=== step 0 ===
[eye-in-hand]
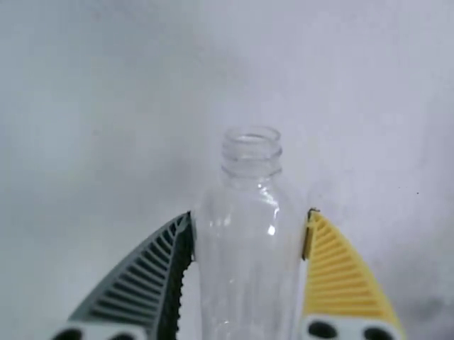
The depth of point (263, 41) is 22.5 cm.
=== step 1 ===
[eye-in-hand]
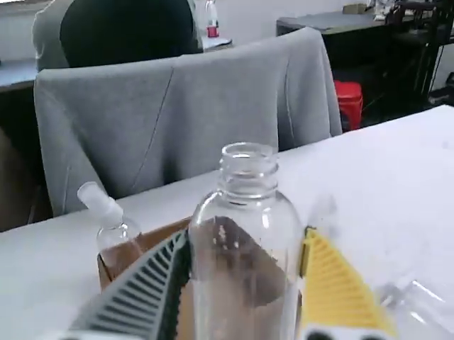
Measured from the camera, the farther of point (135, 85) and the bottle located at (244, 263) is point (135, 85).
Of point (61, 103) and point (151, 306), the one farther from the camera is point (61, 103).
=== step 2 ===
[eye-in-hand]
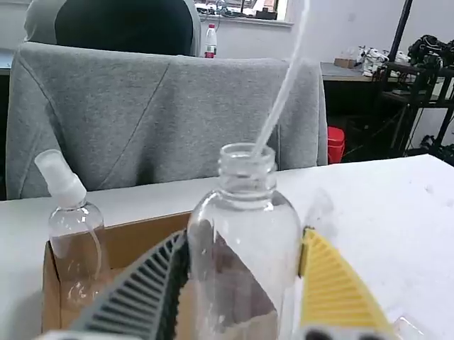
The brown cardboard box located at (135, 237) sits 34.9 cm from the camera.
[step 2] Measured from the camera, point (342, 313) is 8.7 cm away.
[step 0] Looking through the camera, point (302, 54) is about 22.3 cm away.
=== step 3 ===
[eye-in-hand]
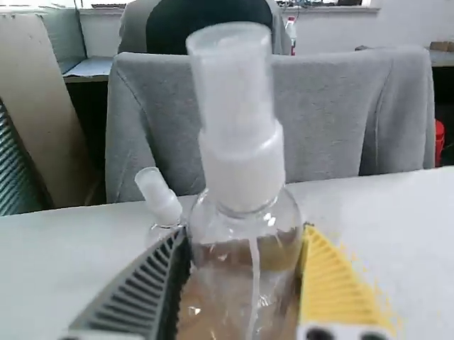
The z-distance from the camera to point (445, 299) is 30.8 cm.
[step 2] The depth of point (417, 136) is 280.4 cm.
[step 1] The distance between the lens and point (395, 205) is 43.4 cm.
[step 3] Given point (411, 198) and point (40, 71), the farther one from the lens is point (40, 71).
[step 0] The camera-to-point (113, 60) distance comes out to 23.7 cm.
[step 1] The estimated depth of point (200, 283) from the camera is 11.8 cm.
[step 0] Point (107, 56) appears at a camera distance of 23.8 cm.
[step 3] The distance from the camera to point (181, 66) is 43.9 cm.
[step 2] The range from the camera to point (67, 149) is 50.0 cm.
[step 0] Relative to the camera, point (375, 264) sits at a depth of 23.1 cm.
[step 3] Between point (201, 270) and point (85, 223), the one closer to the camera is point (201, 270).
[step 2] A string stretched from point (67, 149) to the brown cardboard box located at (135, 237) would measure 23.8 cm.
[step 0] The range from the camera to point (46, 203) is 24.8 cm.
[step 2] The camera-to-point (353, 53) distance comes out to 291.2 cm.
